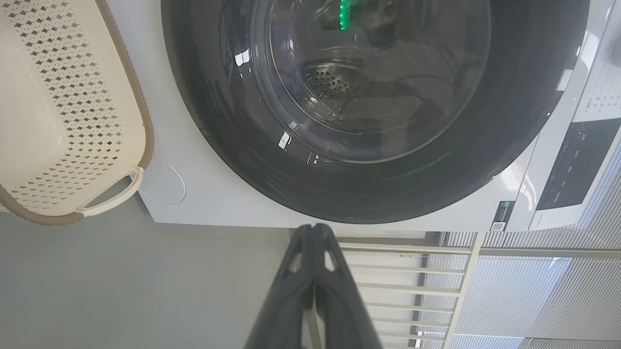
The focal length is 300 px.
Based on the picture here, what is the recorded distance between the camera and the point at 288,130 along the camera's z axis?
46.0 centimetres

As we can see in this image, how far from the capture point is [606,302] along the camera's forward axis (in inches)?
60.11

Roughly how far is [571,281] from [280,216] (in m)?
1.83

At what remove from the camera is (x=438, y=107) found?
1.295 ft

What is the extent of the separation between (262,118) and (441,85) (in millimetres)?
249

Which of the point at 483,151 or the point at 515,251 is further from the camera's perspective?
the point at 515,251

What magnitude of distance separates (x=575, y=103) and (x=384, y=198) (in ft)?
0.92

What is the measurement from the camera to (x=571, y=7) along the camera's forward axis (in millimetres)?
278

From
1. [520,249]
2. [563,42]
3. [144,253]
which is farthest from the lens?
[520,249]

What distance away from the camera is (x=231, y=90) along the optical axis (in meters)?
0.40

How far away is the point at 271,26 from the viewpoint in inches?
15.82

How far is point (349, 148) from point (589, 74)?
1.055ft

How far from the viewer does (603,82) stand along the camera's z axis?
0.35m

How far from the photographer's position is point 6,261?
372 mm

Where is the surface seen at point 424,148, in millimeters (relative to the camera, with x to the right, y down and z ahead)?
(162, -37, 411)

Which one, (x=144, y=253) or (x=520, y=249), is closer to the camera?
(x=144, y=253)

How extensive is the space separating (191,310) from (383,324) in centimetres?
158.9

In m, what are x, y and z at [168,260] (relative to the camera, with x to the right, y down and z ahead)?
(-0.328, 0.201, 0.691)

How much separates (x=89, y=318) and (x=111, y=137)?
0.994 feet

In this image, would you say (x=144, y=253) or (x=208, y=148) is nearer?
(x=208, y=148)

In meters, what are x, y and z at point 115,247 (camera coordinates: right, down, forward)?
(-0.357, 0.134, 0.546)

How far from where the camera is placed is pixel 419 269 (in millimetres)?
1638

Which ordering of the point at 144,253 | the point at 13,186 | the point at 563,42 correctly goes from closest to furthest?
the point at 563,42, the point at 13,186, the point at 144,253
